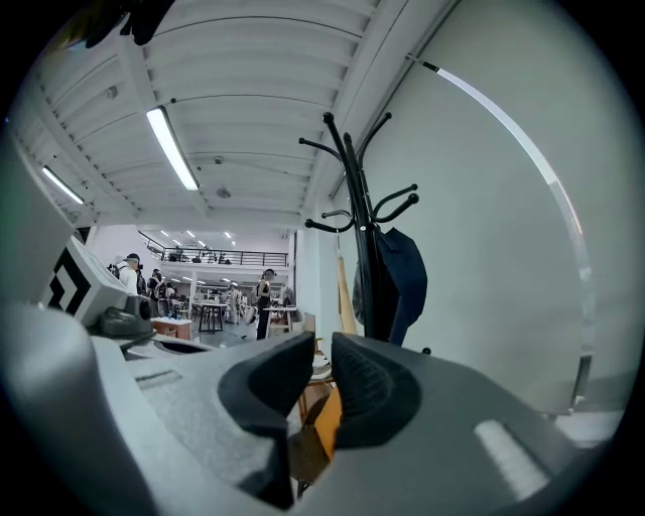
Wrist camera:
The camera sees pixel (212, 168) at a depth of 169.5cm.
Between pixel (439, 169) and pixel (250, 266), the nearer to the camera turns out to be pixel (439, 169).
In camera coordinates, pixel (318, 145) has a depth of 43.2cm.
